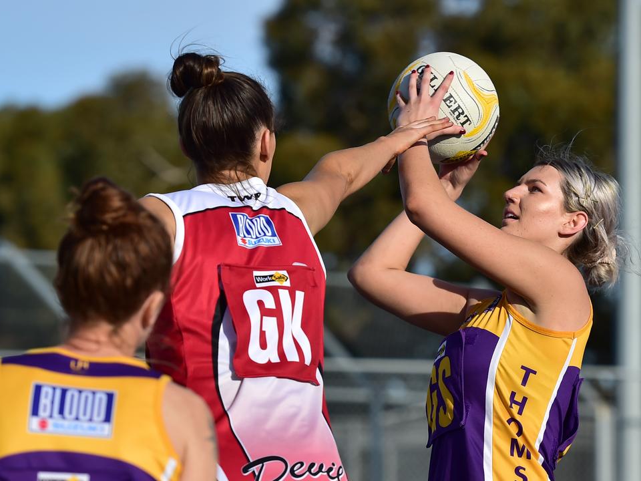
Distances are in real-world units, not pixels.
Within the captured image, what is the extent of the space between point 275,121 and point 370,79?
3536 centimetres

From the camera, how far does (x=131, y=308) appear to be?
4.01m

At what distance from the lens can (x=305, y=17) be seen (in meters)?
44.0

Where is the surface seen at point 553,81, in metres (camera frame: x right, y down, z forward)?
(4.78, -3.26, 38.42)

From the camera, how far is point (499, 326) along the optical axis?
5.87 metres

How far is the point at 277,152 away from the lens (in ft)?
131

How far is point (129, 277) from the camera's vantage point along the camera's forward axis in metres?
3.93

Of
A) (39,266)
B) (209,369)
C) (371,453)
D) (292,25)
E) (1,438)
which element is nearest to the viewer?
(1,438)

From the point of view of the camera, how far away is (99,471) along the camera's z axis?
374 cm

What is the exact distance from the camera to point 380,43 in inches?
1593

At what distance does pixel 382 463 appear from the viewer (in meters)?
16.3

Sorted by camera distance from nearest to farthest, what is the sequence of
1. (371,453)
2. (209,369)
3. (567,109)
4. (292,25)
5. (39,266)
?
(209,369) → (371,453) → (39,266) → (567,109) → (292,25)

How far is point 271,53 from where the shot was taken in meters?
44.2

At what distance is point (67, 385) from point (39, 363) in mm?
92

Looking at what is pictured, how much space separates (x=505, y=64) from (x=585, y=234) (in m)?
33.8

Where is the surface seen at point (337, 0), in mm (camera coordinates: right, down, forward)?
(394, -5549, 43437)

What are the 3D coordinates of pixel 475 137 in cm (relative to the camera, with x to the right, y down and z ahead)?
(56, -37, 683)

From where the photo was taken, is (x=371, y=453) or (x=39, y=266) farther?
(x=39, y=266)

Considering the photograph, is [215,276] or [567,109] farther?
[567,109]

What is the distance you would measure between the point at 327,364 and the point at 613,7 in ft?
80.7

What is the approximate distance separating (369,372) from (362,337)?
344cm

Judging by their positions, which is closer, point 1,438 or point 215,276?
point 1,438

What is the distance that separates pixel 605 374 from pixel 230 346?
37.1ft
